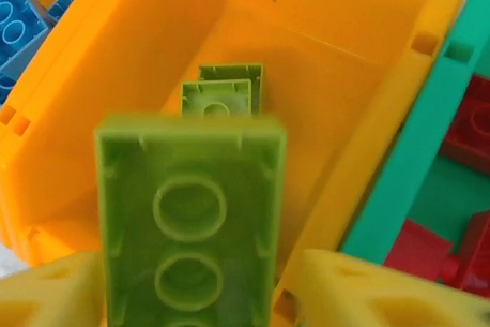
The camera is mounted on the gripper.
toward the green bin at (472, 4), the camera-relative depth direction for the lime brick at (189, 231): farther
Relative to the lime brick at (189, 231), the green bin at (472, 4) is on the right in the image.
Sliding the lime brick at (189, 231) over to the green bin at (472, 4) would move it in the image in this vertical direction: up.
